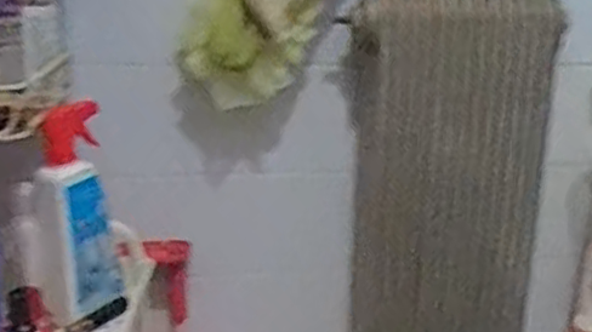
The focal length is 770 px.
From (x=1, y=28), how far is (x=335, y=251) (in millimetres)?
599

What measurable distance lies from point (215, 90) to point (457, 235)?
0.377m

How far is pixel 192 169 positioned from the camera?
1025 millimetres

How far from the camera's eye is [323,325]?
3.832 feet

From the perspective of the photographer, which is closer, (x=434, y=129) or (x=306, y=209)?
(x=434, y=129)

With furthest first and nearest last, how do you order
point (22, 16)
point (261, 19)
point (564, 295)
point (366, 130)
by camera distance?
point (564, 295) > point (366, 130) > point (261, 19) > point (22, 16)

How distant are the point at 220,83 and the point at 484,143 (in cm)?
34.4

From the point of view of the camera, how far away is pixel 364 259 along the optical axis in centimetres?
107.8

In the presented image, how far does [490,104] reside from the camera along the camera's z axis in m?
0.960

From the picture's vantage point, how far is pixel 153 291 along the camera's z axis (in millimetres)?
994

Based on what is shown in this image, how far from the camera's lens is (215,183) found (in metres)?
1.052

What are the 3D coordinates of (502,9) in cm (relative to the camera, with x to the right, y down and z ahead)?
(25.3, -19.2, 93.1)

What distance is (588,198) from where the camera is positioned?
1065mm

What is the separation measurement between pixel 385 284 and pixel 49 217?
0.462m

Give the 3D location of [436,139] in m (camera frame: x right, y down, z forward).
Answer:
(0.180, -0.034, 0.977)

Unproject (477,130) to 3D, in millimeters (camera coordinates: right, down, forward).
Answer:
(231, -46, 969)

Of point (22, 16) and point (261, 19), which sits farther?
point (261, 19)

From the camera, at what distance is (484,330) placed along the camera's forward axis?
1.093 meters

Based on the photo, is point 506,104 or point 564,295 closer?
point 506,104

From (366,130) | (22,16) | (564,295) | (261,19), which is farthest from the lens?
(564,295)

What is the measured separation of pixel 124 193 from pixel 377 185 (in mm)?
327

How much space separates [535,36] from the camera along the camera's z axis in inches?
36.98

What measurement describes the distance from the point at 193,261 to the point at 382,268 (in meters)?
0.263
